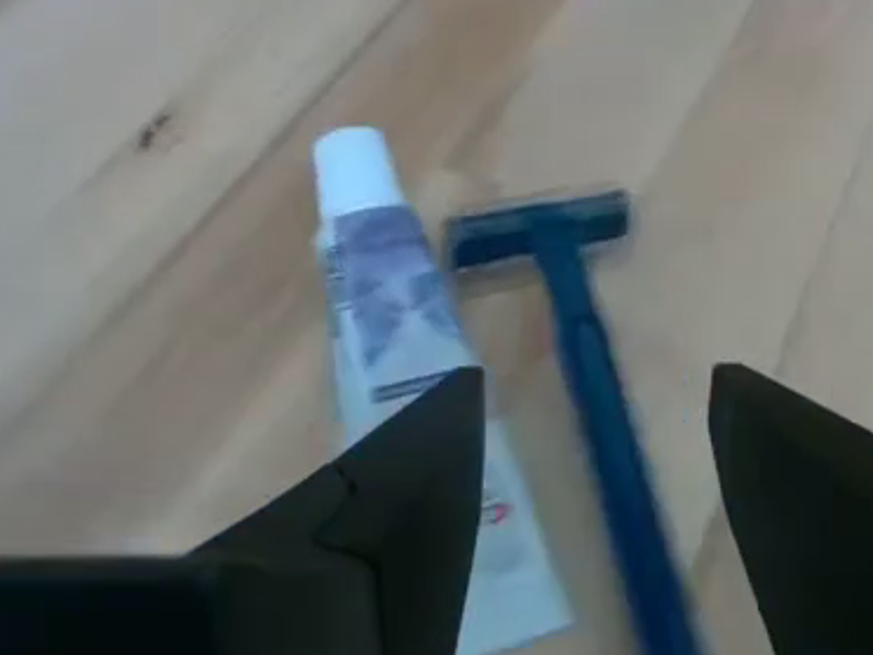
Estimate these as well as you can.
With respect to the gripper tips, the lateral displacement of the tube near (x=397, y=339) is 3.6 cm to the left.
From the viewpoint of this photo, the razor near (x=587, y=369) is 15.3 cm away.
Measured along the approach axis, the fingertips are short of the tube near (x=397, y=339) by 2.9 cm.
